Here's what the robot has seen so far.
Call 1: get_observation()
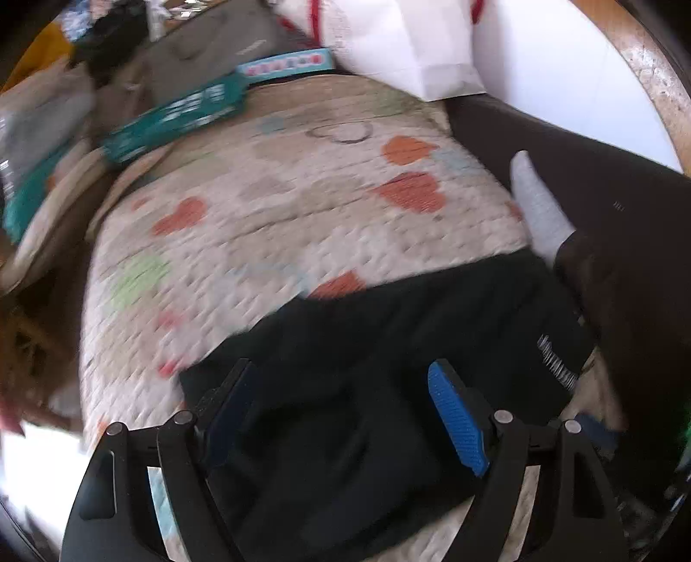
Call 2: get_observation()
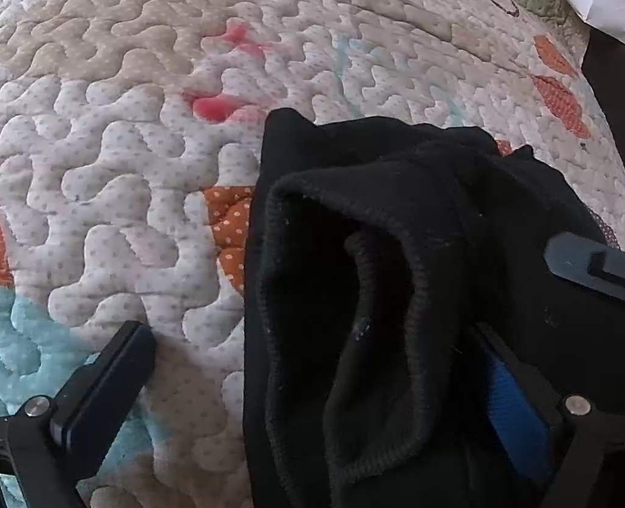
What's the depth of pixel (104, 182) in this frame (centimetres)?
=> 11.8 centimetres
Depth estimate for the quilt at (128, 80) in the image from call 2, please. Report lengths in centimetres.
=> 13.4 centimetres
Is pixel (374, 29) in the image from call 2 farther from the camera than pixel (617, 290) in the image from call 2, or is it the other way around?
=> Pixel (374, 29) in the image from call 2
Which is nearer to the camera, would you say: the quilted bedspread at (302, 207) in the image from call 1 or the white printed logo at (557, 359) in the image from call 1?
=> The white printed logo
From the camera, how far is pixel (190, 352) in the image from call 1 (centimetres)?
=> 21.8 centimetres
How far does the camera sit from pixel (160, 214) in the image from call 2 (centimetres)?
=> 12.4 centimetres
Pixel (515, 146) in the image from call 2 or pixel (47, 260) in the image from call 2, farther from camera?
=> Pixel (515, 146) in the image from call 2
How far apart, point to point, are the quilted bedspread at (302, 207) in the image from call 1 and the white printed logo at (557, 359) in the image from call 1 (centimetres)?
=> 32.4 centimetres
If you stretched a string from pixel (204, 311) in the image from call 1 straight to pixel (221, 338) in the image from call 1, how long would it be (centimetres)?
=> 3.8 centimetres
